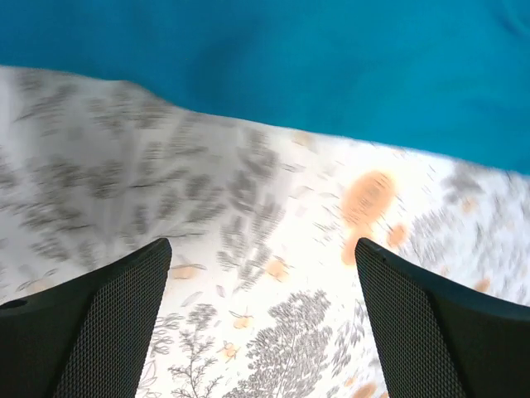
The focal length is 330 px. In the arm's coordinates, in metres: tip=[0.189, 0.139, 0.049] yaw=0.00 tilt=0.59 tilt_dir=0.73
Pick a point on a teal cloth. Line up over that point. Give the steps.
Teal cloth: pixel (424, 75)
Going straight down, the gripper lands at: (233, 209)
Offset right in the image ~ 0.117 m
Offset up in the image ~ 0.064 m
Image right, in the arm's axes = (cos(yaw), sin(yaw)) = (cos(0.00), sin(0.00)) = (1.000, 0.000)
Image up, in the arm's axes = (-sin(yaw), cos(yaw)) = (0.000, 1.000)
Move = offset right * image right + offset up * image up = 0.117 * (1.000, 0.000) + 0.064 * (0.000, 1.000) = (0.117, 0.064) m
Target = tip + move = (0.189, 0.139) + (0.117, 0.064) = (0.306, 0.203) m
Distance to move = sqrt(0.117**2 + 0.064**2) = 0.133 m
Lined up to begin with (within 0.02 m)? 0.133 >= 0.02, so no
